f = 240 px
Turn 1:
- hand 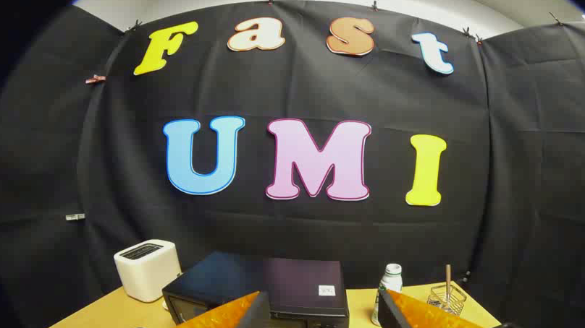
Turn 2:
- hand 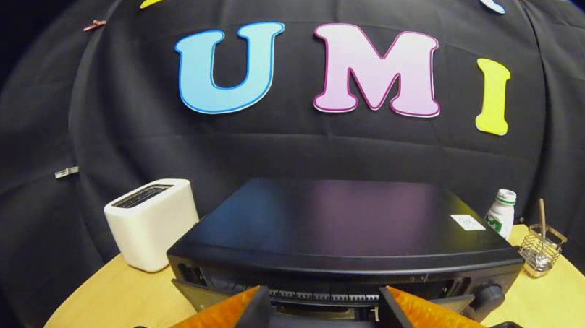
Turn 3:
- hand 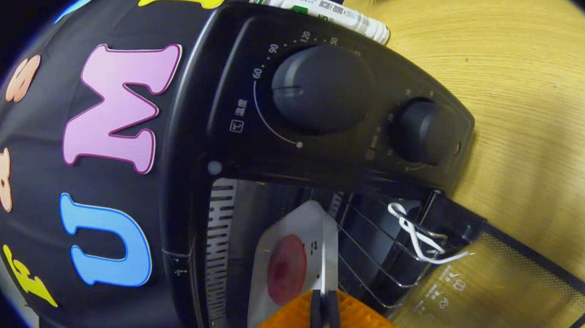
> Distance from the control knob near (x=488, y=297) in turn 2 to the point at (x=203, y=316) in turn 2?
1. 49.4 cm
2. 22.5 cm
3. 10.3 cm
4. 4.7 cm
2
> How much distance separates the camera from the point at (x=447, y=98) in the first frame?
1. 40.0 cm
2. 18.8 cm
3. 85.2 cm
3
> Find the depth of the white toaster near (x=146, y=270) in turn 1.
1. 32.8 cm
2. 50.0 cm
2
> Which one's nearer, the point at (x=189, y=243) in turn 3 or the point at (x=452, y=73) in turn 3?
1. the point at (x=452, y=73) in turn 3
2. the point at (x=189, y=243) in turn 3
2
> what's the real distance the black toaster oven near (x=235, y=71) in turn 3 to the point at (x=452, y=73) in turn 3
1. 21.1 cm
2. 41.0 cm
1
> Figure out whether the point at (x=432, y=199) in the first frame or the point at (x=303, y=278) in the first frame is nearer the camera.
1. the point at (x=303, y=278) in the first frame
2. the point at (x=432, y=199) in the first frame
1
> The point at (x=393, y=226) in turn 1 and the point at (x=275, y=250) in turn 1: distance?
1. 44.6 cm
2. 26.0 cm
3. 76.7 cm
1
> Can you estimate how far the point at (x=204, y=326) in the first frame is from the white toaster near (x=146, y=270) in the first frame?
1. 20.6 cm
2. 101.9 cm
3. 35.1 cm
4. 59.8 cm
4
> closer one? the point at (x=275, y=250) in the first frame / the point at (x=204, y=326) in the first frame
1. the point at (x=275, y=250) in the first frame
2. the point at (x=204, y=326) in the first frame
2
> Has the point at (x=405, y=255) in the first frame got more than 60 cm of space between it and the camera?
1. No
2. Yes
2
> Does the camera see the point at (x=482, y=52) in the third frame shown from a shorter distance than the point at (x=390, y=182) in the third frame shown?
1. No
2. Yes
1
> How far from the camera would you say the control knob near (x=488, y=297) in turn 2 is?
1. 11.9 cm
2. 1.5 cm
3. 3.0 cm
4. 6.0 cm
1
